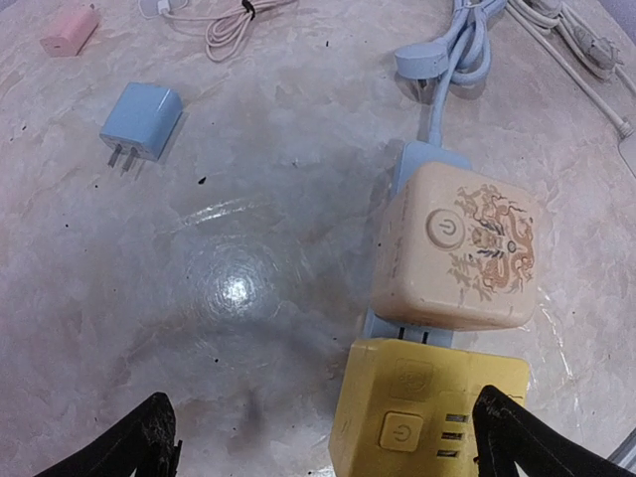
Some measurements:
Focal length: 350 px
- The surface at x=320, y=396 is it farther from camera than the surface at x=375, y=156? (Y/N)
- N
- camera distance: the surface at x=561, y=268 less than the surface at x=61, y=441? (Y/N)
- N
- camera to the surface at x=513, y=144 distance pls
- Close to 23.1 centimeters.
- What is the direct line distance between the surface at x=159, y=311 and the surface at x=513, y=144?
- Roughly 26.8 centimeters.
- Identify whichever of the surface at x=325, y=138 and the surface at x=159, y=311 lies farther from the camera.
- Farther: the surface at x=325, y=138
